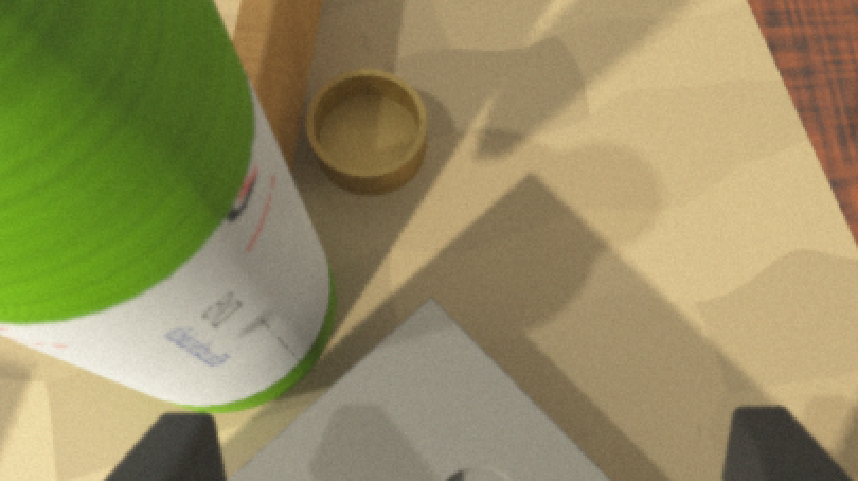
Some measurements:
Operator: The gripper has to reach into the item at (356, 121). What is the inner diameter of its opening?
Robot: 3.0 cm
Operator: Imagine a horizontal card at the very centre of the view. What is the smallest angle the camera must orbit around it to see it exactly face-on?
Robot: 21°
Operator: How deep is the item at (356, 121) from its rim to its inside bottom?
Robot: 1.0 cm
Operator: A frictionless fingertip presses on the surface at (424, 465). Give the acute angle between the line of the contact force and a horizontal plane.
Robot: 90°
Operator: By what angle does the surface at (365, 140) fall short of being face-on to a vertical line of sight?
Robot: 0°
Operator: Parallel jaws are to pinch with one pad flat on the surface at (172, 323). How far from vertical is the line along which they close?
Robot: 90°
